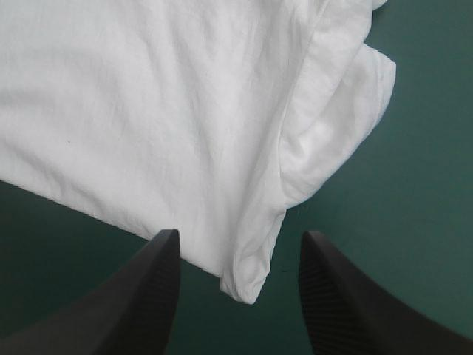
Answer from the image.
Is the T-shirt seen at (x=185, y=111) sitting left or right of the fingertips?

left

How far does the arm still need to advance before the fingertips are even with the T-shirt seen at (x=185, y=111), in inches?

approx. 7.1 inches

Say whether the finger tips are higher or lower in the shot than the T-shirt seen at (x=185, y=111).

lower

